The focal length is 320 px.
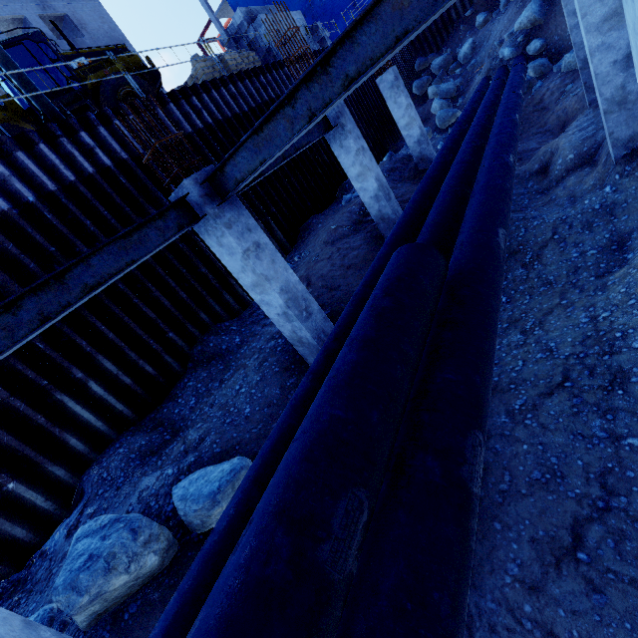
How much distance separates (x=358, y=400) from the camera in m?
2.23

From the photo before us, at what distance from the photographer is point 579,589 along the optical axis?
2658 millimetres

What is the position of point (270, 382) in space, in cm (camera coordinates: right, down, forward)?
(-99, 130, 655)

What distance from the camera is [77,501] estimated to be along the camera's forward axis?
6.19m

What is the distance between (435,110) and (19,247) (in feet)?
73.2

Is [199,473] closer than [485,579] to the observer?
No

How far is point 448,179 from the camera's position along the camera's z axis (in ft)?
23.1

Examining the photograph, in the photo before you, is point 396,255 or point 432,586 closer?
point 432,586

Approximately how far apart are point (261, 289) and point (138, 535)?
3.71 m

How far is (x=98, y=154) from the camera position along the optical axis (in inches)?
310

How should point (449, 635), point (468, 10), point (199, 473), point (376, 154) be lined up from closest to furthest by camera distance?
point (449, 635)
point (199, 473)
point (376, 154)
point (468, 10)

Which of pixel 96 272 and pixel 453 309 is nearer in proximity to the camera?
pixel 453 309

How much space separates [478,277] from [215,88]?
39.0ft

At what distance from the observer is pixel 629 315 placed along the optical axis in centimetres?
405

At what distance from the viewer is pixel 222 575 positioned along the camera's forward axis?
5.56 ft

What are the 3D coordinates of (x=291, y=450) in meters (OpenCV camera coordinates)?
(-0.18, 0.88, 2.13)

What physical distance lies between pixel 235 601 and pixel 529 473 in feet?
10.7

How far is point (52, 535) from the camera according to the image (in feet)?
19.6

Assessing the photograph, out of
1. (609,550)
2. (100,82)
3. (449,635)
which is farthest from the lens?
(100,82)

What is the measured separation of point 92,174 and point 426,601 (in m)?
9.86

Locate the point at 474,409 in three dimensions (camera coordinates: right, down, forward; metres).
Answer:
(1.24, 0.72, 2.56)

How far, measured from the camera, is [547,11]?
15914 millimetres

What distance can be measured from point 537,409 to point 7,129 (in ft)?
47.8
